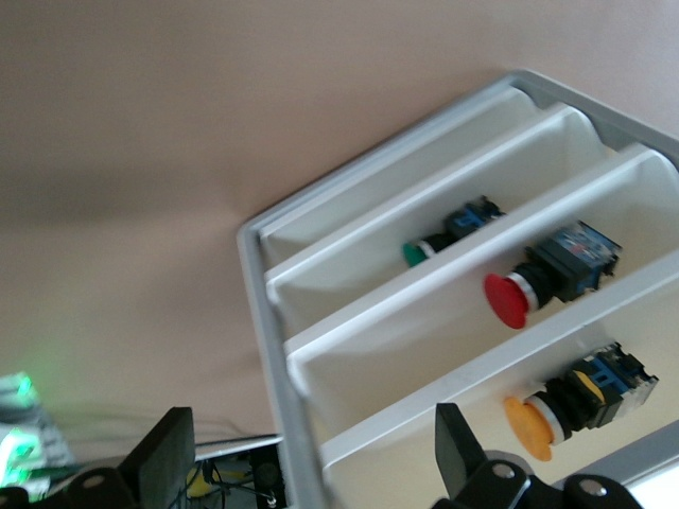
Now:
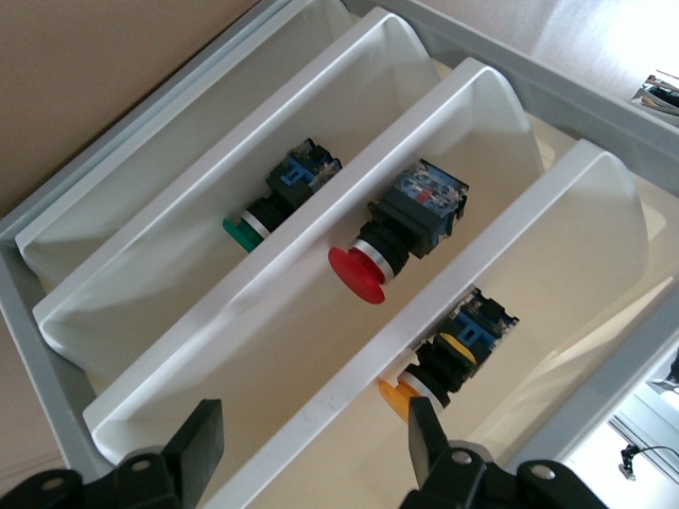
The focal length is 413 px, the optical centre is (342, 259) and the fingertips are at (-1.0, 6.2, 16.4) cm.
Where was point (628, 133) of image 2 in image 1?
out of view
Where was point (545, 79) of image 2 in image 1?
out of view
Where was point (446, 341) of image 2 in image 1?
[576, 377]
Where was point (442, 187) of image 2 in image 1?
[596, 244]
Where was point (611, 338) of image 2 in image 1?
out of view
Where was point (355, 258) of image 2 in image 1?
[507, 285]
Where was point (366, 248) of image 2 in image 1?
[518, 279]
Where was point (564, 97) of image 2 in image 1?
out of view
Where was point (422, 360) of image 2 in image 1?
[551, 389]
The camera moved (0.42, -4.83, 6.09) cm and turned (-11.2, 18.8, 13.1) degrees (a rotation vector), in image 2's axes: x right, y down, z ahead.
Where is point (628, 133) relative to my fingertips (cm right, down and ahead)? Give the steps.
Same point in image 1: out of view, so can't triangulate
Depth by eye ≈ 17.3 cm
Right of the camera ≈ 12.1 cm
Down from the camera ≈ -5.4 cm
Offset = (right, down, depth) − fingertips = (12.1, -5.4, 17.3) − (-1.0, 6.2, 16.4) = (13.1, -11.6, 0.9) cm
Would closing now pinch that exact spot? no
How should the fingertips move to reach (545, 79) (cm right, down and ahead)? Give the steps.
Same point in image 1: out of view, so can't triangulate
Depth by eye ≈ 19.1 cm
Right of the camera ≈ 9.5 cm
Down from the camera ≈ -8.5 cm
Offset = (right, down, depth) − fingertips = (9.5, -8.5, 19.1) − (-1.0, 6.2, 16.4) = (10.5, -14.7, 2.7) cm
Would closing now pinch that exact spot? no
